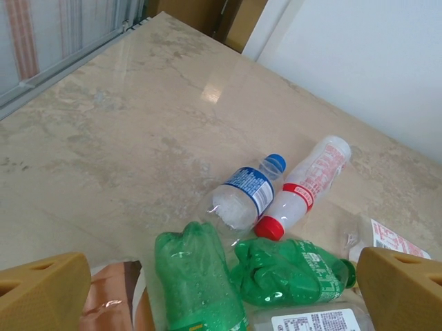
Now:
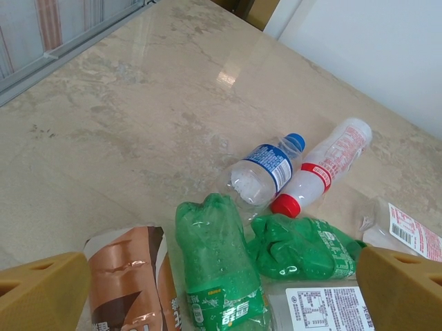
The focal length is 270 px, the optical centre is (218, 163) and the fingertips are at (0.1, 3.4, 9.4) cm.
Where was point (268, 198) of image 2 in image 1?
[249, 223]
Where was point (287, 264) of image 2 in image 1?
[272, 290]
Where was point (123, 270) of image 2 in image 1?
[97, 312]
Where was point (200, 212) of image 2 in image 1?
[180, 242]
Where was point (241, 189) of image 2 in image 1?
[222, 215]
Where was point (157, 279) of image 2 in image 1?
[134, 319]
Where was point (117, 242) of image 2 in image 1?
[91, 281]
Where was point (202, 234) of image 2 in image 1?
[181, 266]
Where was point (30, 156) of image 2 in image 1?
[1, 191]
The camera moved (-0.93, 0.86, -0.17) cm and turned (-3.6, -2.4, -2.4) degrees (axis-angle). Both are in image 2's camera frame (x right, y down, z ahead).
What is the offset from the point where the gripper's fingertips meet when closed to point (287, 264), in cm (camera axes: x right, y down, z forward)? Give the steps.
In image 1: (272, 290)
Lens distortion: small
Without the rotation = (272, 290) rotated by (3.6, 2.4, 2.4) degrees = (277, 273)
Disparity in x = 277 − 287 = -10 px
Pixels from centre = 277 − 218 = 59 px
Depth = (focal length × move right − pixels from centre × move ahead) / disparity = (270 × (-0.93) − 59 × (-0.17)) / (-10) = (-251.1 − (-10.03)) / (-10) = -241.07 / (-10) = 24.1 cm
Right of the camera = (x − centre x) × depth / focal length = (287 − 218) × 24.1 / 270 = 6.2 cm
Down from the camera = (y − centre y) × depth / focal length = (264 − 163) × 24.1 / 270 = 9.0 cm
From the fingertips = (right, down, depth) − fingertips = (6.2, 9.0, 24.1) − (0.1, 3.4, 9.4) = (6.1, 5.6, 14.7) cm
Between the fingers? no
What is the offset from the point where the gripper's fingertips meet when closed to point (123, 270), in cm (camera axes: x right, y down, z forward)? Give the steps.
In image 1: (97, 312)
Lens distortion: small
Without the rotation = (97, 312) rotated by (3.6, 2.4, 2.4) degrees = (108, 284)
Disparity in x = 108 − 123 = -15 px
Pixels from centre = 108 − 218 = -110 px
Depth = (focal length × move right − pixels from centre × move ahead) / disparity = (270 × (-0.93) − (-110) × (-0.17)) / (-15) = (-251.1 − 18.7) / (-15) = -269.8 / (-15) = 18.0 cm
Right of the camera = (x − centre x) × depth / focal length = (123 − 218) × 18.0 / 270 = -6.3 cm
Down from the camera = (y − centre y) × depth / focal length = (270 − 163) × 18.0 / 270 = 7.1 cm
From the fingertips = (right, down, depth) − fingertips = (-6.3, 7.1, 18.0) − (0.1, 3.4, 9.4) = (-6.4, 3.7, 8.6) cm
Between the fingers? no
